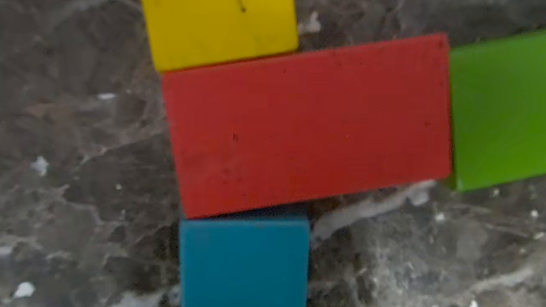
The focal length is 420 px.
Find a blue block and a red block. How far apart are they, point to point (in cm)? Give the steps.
Blue block: pixel (244, 256), depth ≈ 8.9 cm
Red block: pixel (298, 127), depth ≈ 8.7 cm
Gap across the image ≈ 2.8 cm
Depth gap = 8.9 − 8.7 = 0.2 cm
Total distance = √(gap across the image² + depth gap²) = √(2.8² + 0.2²) = 2.8 cm
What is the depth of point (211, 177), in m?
0.088
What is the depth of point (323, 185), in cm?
9.1
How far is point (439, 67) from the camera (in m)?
0.087
